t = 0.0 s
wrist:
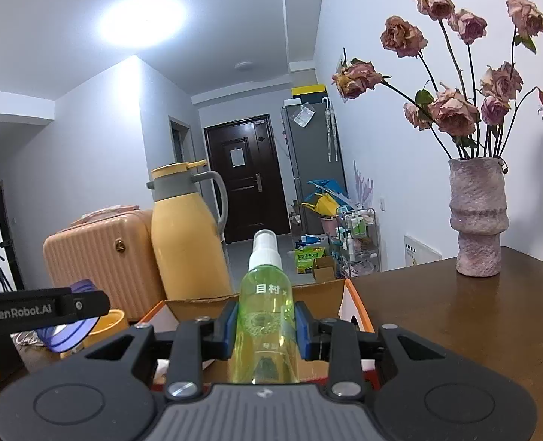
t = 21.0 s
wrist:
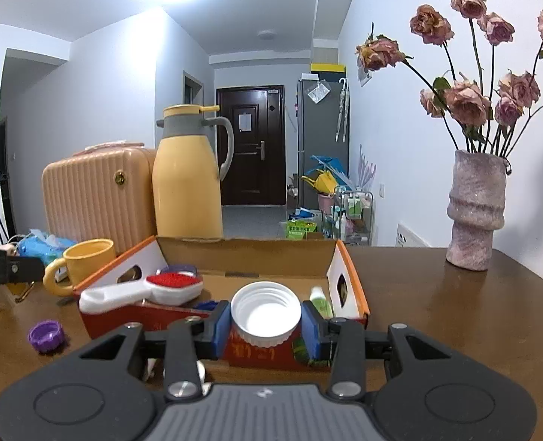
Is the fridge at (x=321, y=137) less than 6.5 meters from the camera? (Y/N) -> Y
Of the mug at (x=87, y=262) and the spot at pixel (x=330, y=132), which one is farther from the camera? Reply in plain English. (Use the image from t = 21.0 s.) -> The farther one is the spot at pixel (x=330, y=132).
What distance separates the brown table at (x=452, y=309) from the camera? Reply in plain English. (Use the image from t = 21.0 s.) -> 0.34 meters from the camera.
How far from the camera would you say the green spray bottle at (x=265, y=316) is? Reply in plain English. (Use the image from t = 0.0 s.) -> Looks like 0.12 meters.
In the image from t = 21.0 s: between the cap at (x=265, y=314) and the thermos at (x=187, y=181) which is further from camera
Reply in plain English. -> The thermos is the farther one.
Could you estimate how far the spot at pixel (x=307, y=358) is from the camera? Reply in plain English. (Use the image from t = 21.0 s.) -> Maybe 0.24 meters.
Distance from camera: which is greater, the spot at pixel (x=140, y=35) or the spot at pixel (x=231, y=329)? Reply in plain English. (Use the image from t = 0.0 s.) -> Farther: the spot at pixel (x=140, y=35)
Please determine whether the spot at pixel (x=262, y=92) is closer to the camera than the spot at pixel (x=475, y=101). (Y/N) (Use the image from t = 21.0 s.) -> N
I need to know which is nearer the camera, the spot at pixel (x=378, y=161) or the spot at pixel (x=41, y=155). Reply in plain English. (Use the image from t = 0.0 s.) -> The closer one is the spot at pixel (x=378, y=161).
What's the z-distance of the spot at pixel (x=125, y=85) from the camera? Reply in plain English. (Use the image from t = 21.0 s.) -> Around 2.44 meters.
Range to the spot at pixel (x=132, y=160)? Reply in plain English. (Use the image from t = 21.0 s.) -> 0.49 meters or so.
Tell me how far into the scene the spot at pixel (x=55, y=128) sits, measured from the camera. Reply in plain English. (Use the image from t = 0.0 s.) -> Roughly 2.61 meters from the viewpoint.
